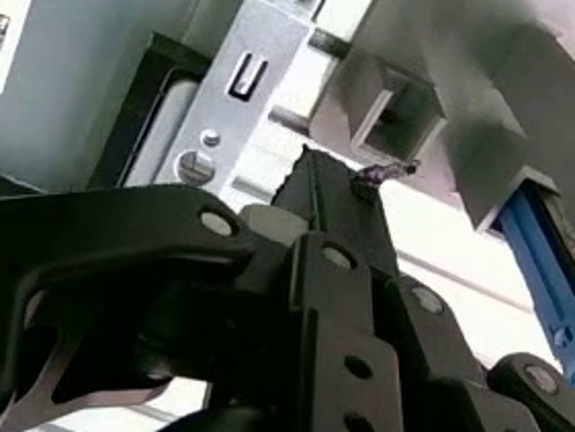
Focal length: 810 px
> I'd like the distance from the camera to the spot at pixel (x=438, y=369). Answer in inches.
4.3
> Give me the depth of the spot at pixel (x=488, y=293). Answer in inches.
16.8
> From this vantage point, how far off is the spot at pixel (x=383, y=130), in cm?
34.8
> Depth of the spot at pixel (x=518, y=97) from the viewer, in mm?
338
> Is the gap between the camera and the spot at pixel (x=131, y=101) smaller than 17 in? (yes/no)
yes
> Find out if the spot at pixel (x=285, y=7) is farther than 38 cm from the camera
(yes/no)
no
